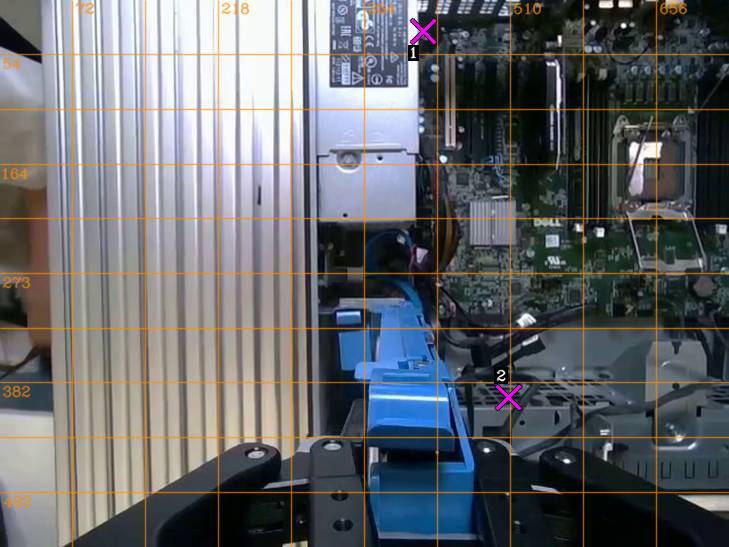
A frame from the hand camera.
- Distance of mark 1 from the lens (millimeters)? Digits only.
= 417
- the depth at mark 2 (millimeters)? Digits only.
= 387
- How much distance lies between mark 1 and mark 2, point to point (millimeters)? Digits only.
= 341
